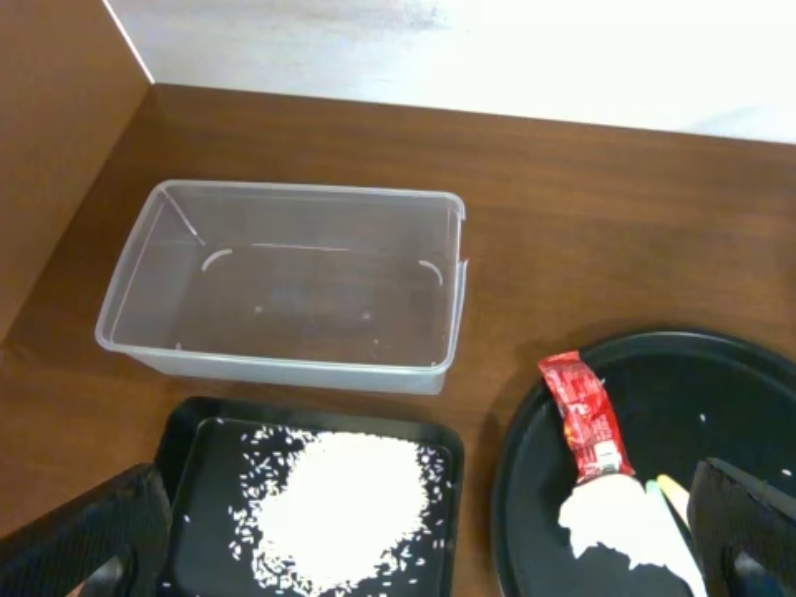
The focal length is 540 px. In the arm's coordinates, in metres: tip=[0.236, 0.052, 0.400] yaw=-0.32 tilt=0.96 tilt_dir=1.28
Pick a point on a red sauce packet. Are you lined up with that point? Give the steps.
Red sauce packet: pixel (591, 425)
Where the gripper would land if lowered vertically: (447, 573)
Gap right in the picture ≈ 0.129 m
Gap up in the picture ≈ 0.120 m
Picture right, in the arm's axes = (cos(yaw), sin(yaw)) = (cos(-0.32), sin(-0.32)) = (0.949, -0.315)
Picture up, in the arm's axes = (-sin(yaw), cos(yaw)) = (0.315, 0.949)
Move = gap right · picture right + gap up · picture up = 0.129 · (0.949, -0.315) + 0.120 · (0.315, 0.949) = (0.160, 0.073) m
New position = tip + move = (0.236, 0.052) + (0.160, 0.073) = (0.396, 0.125) m
Distance to move = √(0.160² + 0.073²) = 0.176 m
Lined up (within 0.02 m)? 0.176 ≥ 0.02, so no
